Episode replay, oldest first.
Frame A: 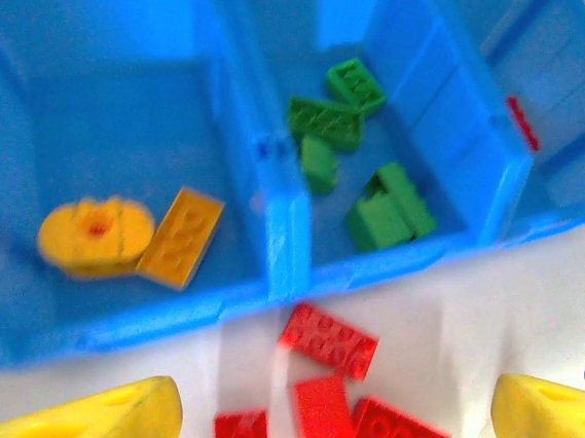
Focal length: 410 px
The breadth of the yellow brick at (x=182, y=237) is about 35 millimeters.
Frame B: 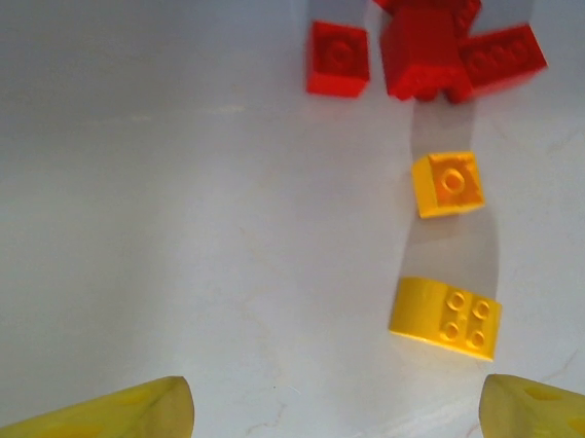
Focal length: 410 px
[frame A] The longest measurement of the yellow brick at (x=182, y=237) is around 67 millimeters.
